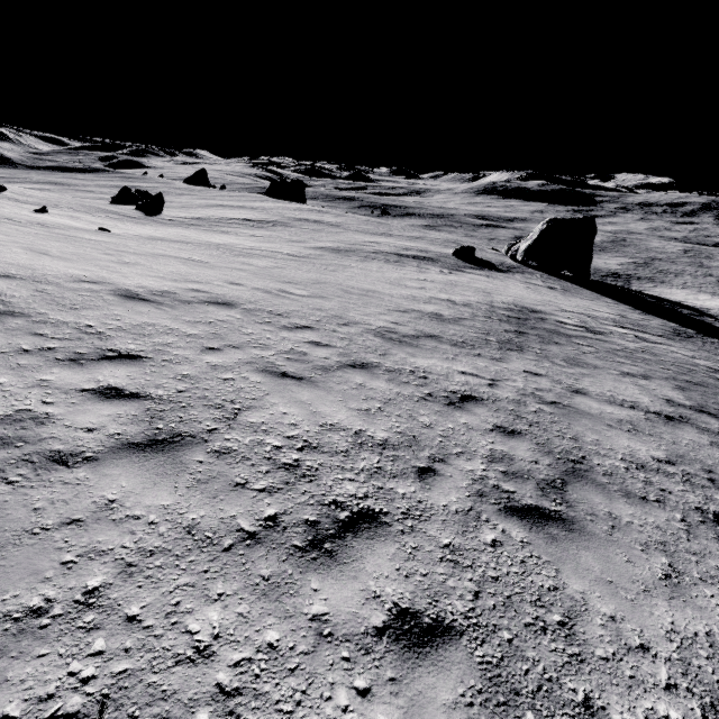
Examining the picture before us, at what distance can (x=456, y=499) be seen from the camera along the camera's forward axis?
4.35m

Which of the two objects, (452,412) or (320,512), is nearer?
(320,512)

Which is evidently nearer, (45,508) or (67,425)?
(45,508)

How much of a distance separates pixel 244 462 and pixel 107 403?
1.81 meters

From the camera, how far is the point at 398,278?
20422 mm

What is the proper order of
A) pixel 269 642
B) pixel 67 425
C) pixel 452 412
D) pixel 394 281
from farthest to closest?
1. pixel 394 281
2. pixel 452 412
3. pixel 67 425
4. pixel 269 642

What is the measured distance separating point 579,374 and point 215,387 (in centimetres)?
1018

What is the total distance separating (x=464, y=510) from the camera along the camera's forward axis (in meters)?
4.21

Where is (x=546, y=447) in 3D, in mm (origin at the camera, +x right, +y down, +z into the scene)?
(3199, 1508, 6148)

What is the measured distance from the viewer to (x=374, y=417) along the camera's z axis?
5602 millimetres

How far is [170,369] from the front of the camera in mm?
5277

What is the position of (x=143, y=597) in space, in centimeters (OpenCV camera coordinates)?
(-148, 163, 246)

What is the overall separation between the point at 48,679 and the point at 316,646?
152 centimetres

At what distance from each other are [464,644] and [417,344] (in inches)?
295

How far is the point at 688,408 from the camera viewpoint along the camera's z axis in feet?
32.6

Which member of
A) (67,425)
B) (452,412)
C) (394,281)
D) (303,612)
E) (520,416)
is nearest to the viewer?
(303,612)

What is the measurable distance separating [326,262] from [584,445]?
59.6 ft

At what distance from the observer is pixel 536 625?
313 centimetres

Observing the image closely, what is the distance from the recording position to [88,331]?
18.7ft

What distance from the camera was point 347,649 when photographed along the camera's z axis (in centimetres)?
255

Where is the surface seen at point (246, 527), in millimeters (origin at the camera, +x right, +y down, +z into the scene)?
(-999, 1486, 3180)

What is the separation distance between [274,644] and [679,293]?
97459 millimetres

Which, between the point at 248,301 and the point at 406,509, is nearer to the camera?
the point at 406,509
